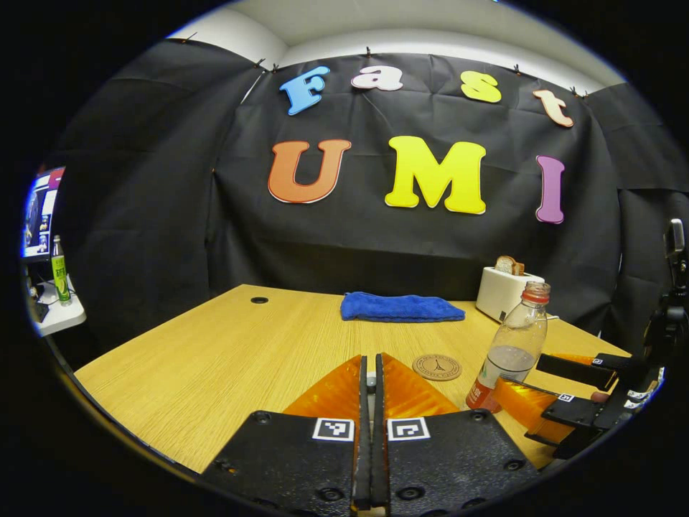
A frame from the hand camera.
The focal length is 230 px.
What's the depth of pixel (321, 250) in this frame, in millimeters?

The depth is 737 mm.

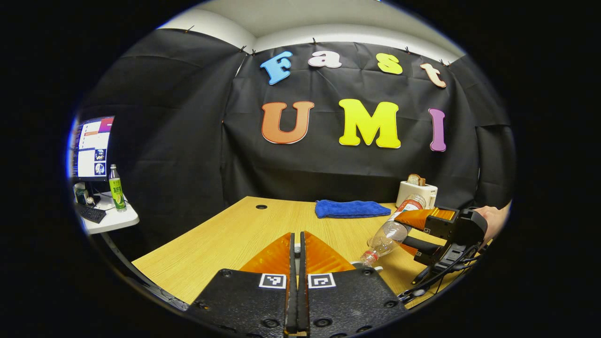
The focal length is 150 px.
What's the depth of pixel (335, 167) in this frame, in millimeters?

The depth is 725 mm.

